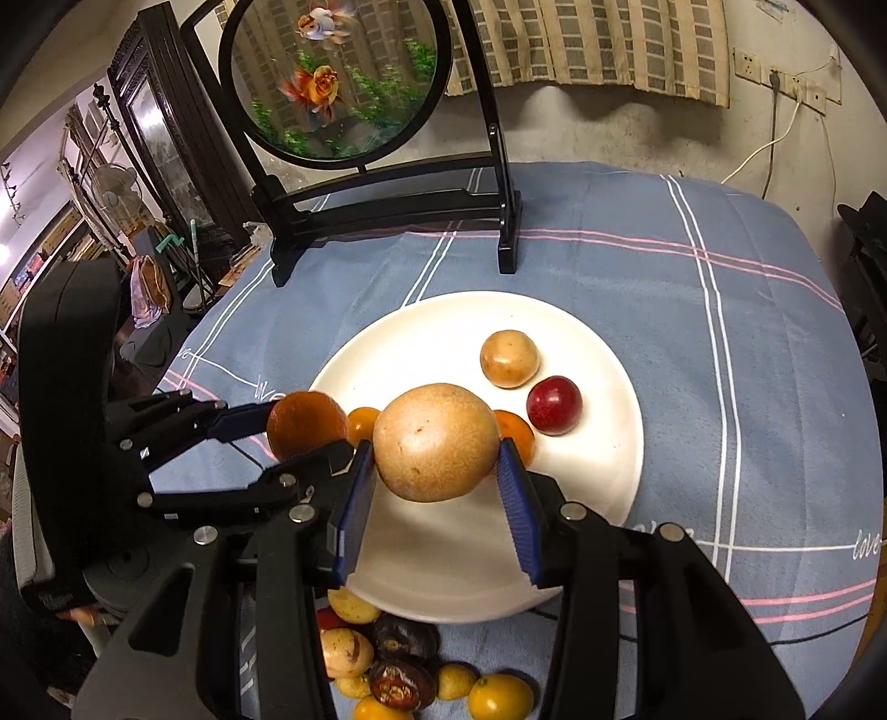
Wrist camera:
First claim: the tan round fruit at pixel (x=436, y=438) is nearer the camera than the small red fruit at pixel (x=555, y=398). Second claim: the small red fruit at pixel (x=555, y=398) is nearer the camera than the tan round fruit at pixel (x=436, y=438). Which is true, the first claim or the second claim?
the first claim
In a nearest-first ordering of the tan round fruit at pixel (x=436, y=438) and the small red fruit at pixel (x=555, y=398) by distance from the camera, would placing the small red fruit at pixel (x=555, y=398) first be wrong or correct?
wrong
